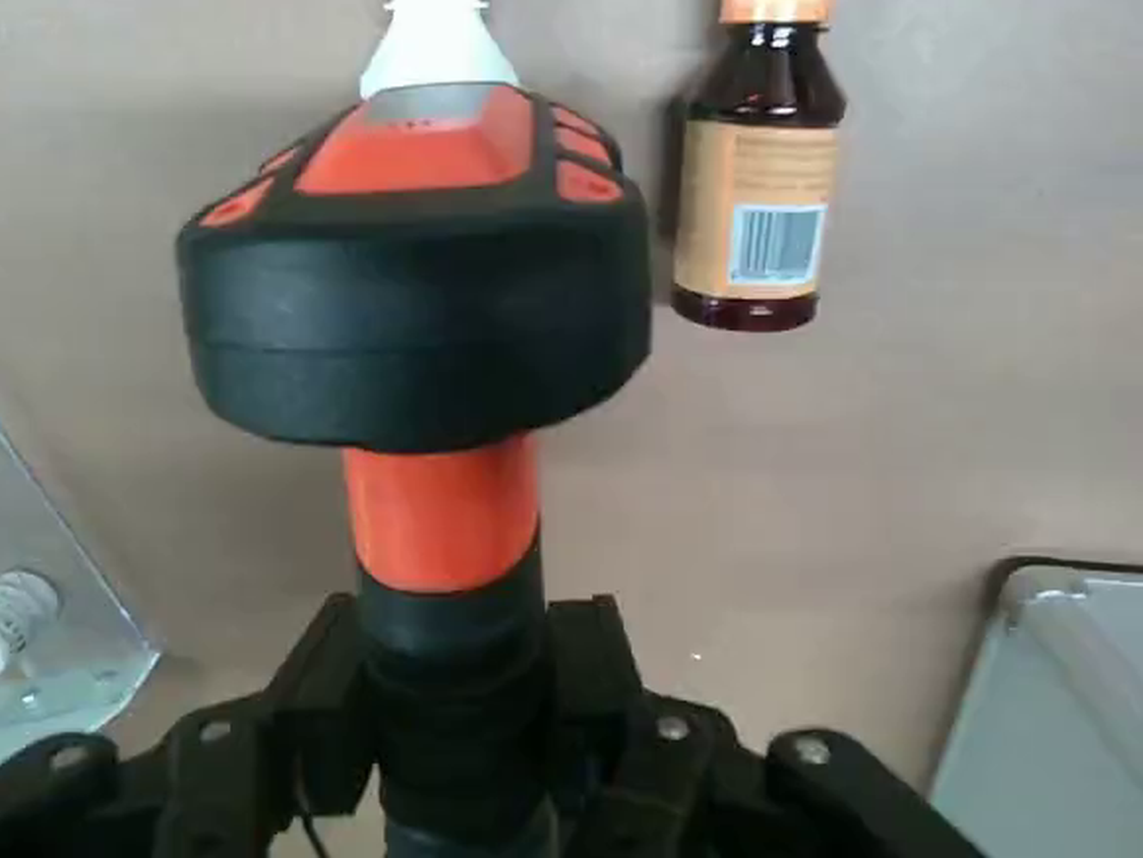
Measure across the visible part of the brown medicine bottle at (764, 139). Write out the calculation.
Real size ≈ 3.9 cm
Opposite edges: (688, 128), (834, 149)
Apparent size = √((834 - 688)² + (149 - 128)²) = 148 px
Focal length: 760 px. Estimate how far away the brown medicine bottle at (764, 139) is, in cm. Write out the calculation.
Distance = focal length · real size / apparent size = 760 · 3.9 / 148 = 20.0 cm
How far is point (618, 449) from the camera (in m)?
0.292
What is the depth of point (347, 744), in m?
0.111
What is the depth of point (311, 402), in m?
0.079
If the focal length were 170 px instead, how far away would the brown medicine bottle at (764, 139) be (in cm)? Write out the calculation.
Distance = focal length · real size / apparent size = 170 · 3.9 / 148 = 4.5 cm
